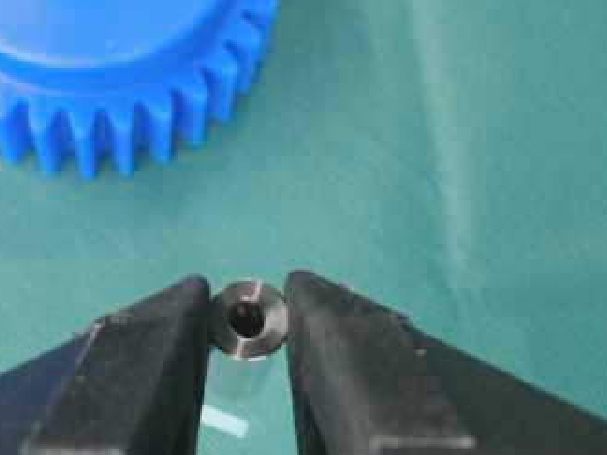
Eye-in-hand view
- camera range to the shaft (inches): 6.4
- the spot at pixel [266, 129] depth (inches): 10.1
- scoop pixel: not visible
